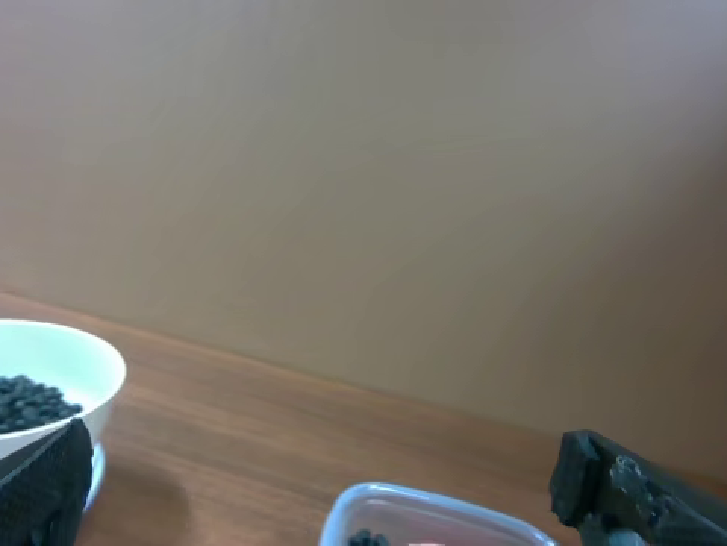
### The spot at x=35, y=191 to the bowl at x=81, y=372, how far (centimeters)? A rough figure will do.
About 38 cm, straight-line.

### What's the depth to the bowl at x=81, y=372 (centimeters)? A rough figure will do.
Its depth is about 39 cm.

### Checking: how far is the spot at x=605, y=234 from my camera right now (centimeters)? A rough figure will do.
The spot at x=605, y=234 sits about 59 cm away.

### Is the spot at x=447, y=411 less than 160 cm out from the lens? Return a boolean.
true

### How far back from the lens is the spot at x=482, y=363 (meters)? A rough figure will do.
0.64 m from the camera.

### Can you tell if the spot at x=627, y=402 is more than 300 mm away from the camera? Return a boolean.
true

